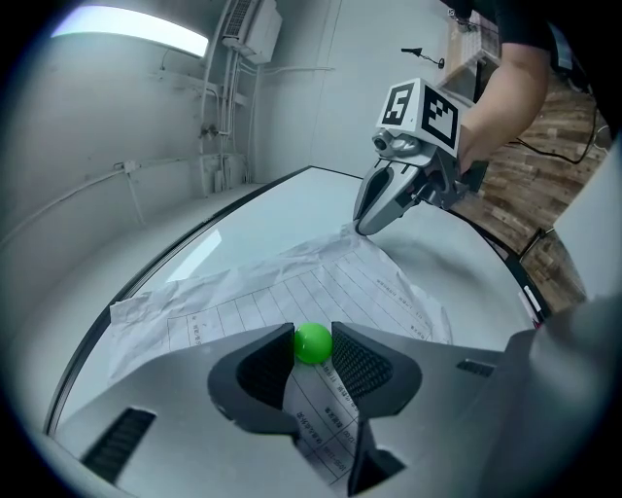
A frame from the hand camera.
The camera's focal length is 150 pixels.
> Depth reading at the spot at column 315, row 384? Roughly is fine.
That's 8 centimeters.
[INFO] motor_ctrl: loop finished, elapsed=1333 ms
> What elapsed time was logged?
The logged elapsed time was 1333 ms.
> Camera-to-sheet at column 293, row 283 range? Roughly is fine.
14 centimeters.
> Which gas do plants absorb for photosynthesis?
Carbon dioxide
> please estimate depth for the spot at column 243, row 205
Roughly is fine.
Close to 25 centimeters.
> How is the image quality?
Slightly soft, with fisheye distortion and dark corners
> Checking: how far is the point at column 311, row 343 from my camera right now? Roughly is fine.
Roughly 10 centimeters.
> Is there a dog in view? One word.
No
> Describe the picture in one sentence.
A wide-angle gripper view shows a crumpled, printed sheet on a white table, with a person's arm and a second gripper with black-and-white markers at its far edge.
